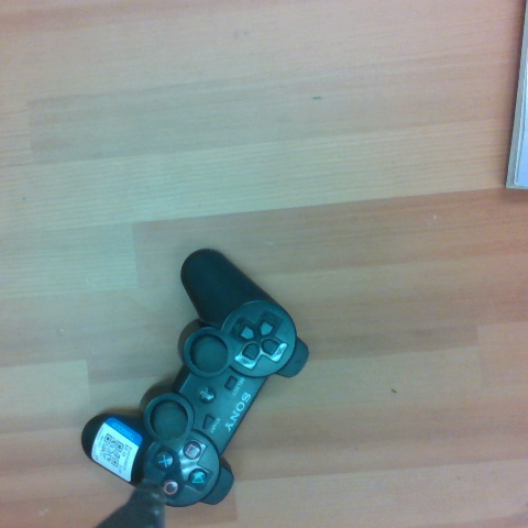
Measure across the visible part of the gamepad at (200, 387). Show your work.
Real size ≈ 12.6 cm
Edge pixels: (145, 479), (259, 289)
Size in the image = √((259 − 145)² + (479 − 289)²) = 222 px
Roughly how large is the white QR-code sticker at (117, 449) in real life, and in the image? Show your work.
Real size ≈ 2.6 cm
Edge pixels: (107, 468), (129, 429)
Size in the image = √((129 − 107)² + (468 − 429)²) = 45 px
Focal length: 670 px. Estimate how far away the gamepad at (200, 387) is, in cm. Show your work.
Depth = focal length × real size / size in the image = 670 × 12.6 / 222 = 38.0 cm
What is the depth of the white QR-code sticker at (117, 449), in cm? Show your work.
Depth = focal length × real size / size in the image = 670 × 2.6 / 45 = 38.7 cm
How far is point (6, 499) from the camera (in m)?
0.419
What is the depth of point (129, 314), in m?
0.421
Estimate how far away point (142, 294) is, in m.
0.421
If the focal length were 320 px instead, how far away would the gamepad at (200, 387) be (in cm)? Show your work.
Depth = focal length × real size / size in the image = 320 × 12.6 / 222 = 18.2 cm
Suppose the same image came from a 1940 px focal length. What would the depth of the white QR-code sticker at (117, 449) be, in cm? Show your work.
Depth = focal length × real size / size in the image = 1940 × 2.6 / 45 = 112.1 cm
